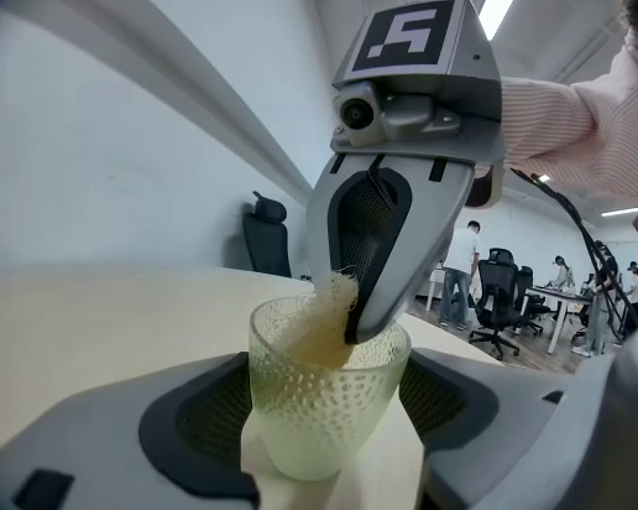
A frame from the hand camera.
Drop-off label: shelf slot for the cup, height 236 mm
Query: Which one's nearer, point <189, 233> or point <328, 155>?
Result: point <189, 233>
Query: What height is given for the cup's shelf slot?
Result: 236 mm
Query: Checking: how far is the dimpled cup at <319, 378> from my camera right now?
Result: 0.052m.
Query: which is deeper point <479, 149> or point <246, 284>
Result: Looks like point <246, 284>.
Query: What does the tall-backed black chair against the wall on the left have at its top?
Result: A headrest
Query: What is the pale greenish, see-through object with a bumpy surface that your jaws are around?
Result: A cup
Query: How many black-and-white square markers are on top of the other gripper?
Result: There is one marker.
